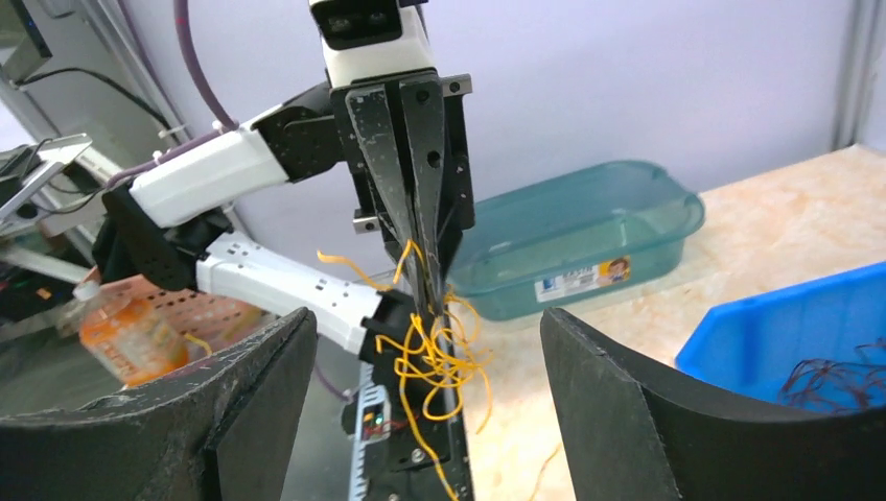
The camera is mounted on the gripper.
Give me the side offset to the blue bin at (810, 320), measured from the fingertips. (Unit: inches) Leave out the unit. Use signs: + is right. 13.3
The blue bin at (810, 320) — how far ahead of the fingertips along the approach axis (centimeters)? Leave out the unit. 13.4
